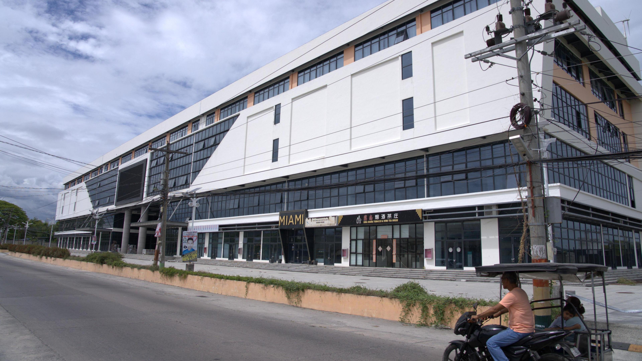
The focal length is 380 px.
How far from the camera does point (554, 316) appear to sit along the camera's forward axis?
8648 mm

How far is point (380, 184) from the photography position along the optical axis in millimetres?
31828

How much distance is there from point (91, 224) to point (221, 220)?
4610 cm

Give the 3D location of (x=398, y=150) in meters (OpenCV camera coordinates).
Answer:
(6.03, -2.33, 29.59)

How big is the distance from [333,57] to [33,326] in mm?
33715

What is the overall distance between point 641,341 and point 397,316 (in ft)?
17.8

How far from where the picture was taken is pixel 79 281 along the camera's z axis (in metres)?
21.0

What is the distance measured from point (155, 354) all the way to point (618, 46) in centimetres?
3919

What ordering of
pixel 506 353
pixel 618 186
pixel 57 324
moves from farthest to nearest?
pixel 618 186, pixel 57 324, pixel 506 353

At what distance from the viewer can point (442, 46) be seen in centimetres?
2859

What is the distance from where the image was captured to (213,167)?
1976 inches

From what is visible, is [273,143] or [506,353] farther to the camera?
[273,143]

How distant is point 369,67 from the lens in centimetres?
3344

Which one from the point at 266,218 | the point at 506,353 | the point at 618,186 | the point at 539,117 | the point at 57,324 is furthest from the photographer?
the point at 266,218

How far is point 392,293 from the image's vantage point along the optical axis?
1161 centimetres

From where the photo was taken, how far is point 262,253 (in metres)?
42.6

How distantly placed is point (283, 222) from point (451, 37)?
74.5ft

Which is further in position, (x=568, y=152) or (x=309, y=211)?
(x=309, y=211)

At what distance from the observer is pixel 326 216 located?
35.3m

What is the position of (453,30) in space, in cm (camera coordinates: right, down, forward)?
(964, -1091, 2784)

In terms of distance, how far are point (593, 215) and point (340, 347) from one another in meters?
26.7

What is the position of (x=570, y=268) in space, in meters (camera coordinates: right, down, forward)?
(3.73, 1.32, 5.71)

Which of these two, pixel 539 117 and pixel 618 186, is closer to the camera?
pixel 539 117
